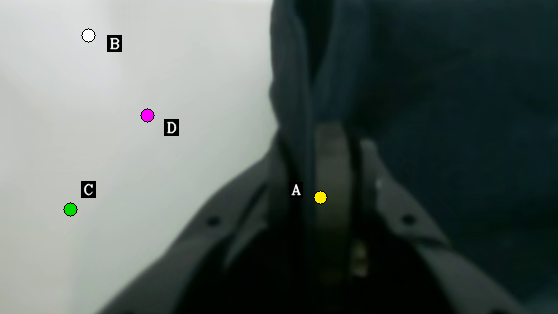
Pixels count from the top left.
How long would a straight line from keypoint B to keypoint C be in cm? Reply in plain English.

My estimate is 6.2 cm.

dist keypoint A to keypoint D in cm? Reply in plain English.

~8.9 cm

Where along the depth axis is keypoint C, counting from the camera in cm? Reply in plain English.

The depth is 15.6 cm.

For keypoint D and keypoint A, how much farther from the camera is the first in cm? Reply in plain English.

Just about 6.6 cm.

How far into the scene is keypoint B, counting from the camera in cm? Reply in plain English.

That's 16.0 cm.

